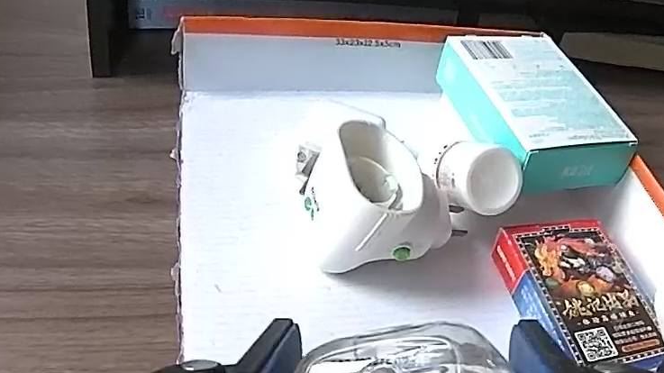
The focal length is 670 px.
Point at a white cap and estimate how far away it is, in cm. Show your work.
Pixel: (477, 180)
Edge pixels: (436, 169), (522, 188)
Span in pixels = sqrt((522 - 436)^2 + (188 - 169)^2) = 88 px
Real span ≈ 4.1 cm
Depth = focal length * real span / span in pixels = 670 * 4.1 / 88 = 31.2 cm
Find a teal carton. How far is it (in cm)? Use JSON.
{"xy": [536, 108], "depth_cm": 33.3}
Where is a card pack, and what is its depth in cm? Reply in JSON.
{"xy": [581, 297], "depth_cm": 29.2}
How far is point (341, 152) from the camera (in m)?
0.265
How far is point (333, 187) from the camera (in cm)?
26.6
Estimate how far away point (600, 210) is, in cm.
35.5
